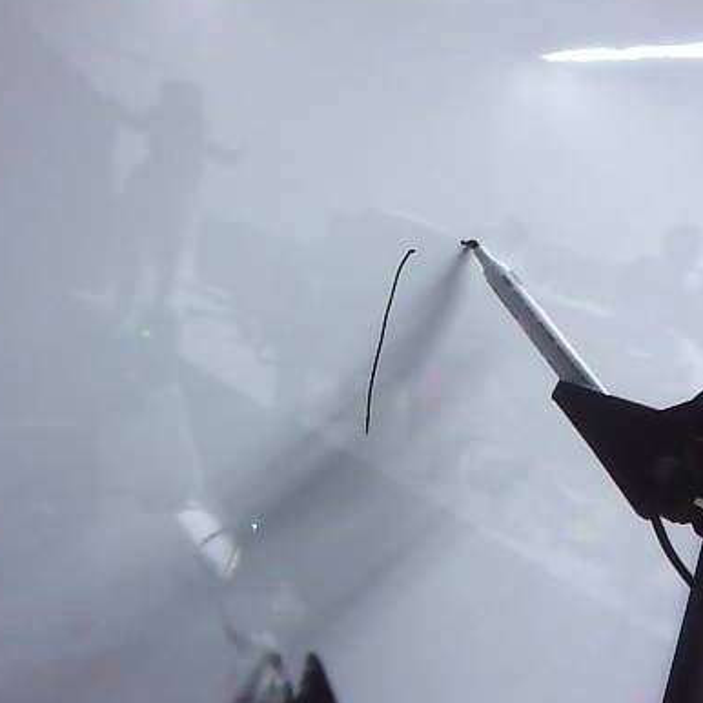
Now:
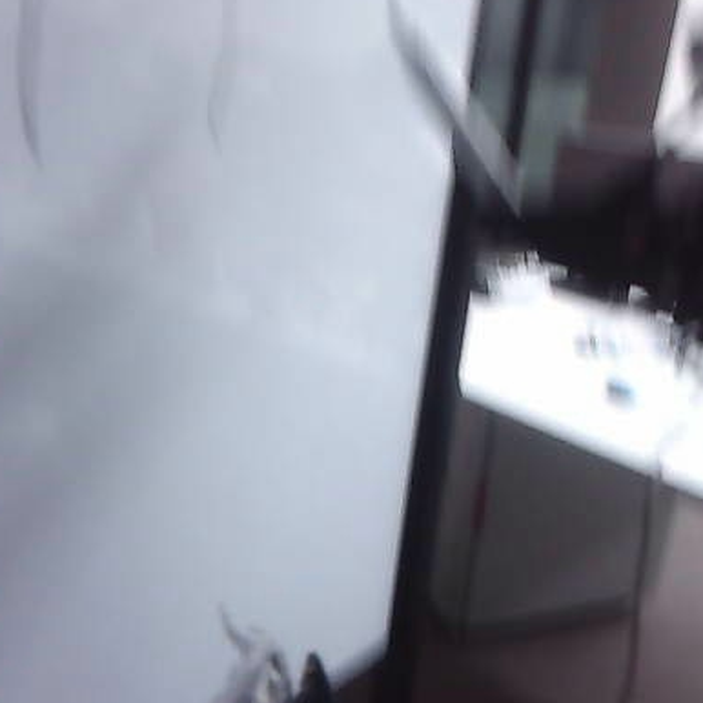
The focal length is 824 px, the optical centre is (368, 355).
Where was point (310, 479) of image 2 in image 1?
out of view
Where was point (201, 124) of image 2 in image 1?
[496, 431]
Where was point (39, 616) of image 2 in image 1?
out of view
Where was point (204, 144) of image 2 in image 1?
[497, 447]
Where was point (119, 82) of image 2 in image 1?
[438, 401]
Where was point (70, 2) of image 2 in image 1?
[413, 345]
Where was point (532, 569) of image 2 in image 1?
out of view
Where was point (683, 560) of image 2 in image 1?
out of view
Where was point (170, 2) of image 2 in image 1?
[488, 339]
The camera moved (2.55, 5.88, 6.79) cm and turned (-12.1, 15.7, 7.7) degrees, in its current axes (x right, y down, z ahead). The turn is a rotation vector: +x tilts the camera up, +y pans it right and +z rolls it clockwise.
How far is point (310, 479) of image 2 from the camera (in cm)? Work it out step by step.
Match in image 1: out of view, so can't triangulate
Depth by eye: about 61.2 cm
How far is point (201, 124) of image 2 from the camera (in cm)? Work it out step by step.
Match in image 1: (496, 431)
Lens distortion: small
Without the rotation = (496, 431) rotated by (12.1, -15.7, -7.7) degrees = (266, 253)
Parallax in y = 253 - 124 = 129 px
Pixels from centre = 253 - 355 = -102 px
Depth = (focal length * move down - pixels from centre * move ahead) / parallax = (824 * 5.88 - (-102) * 6.79) / 129 = (4845.12 - (-692.58)) / 129 = 5537.7 / 129 = 42.9 cm
